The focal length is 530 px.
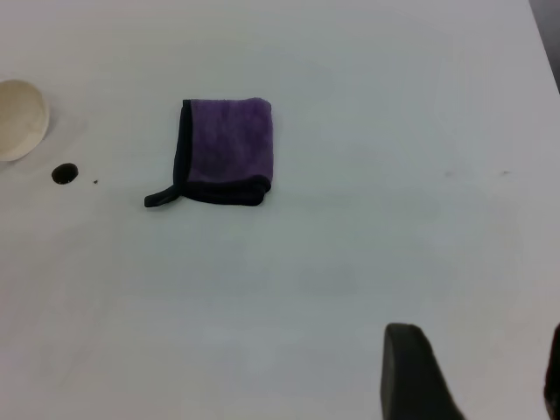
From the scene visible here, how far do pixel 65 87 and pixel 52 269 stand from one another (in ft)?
0.787

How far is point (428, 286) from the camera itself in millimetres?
503

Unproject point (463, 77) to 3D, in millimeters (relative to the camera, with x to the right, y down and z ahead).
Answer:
(224, -164, 640)

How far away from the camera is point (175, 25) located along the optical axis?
690mm

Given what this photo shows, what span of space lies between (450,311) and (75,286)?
1.147ft

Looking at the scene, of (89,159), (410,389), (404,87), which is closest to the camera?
(410,389)

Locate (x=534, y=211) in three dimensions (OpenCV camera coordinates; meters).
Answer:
(0.262, -0.003, 0.545)

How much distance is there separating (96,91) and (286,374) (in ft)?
1.306

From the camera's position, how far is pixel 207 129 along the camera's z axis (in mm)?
581

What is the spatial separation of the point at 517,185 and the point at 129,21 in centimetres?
51.2

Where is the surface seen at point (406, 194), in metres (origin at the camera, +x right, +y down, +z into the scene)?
(0.137, -0.021, 0.556)

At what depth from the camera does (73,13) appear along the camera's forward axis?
0.703 m

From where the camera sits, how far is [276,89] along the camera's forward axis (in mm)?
633

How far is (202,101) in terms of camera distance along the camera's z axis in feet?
1.970

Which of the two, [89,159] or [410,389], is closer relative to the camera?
[410,389]

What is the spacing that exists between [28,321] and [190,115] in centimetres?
26.4

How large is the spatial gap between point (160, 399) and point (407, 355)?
0.390 m

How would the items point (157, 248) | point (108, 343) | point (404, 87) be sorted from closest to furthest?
point (108, 343) < point (157, 248) < point (404, 87)

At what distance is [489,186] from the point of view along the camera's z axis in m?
0.560

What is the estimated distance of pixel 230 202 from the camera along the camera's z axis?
0.550 meters

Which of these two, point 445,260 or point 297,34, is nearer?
point 445,260

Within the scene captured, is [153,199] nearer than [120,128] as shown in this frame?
Yes

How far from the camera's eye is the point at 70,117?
0.612 meters
